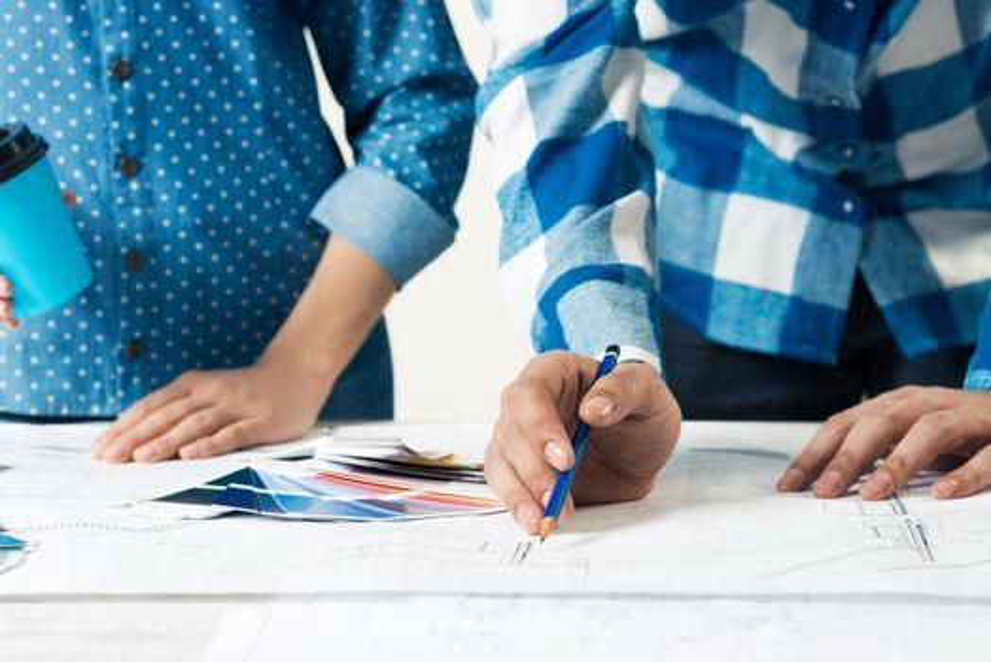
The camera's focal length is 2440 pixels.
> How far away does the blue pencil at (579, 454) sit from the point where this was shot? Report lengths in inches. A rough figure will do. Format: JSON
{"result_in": 60}
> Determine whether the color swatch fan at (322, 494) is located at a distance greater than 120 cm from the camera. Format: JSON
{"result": true}
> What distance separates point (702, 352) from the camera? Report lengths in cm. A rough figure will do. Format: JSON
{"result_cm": 207}
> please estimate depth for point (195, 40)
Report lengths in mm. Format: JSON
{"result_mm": 2018}
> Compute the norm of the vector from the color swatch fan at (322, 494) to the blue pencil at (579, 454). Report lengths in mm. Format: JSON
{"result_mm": 181}
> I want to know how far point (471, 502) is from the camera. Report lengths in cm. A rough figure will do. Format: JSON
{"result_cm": 158}
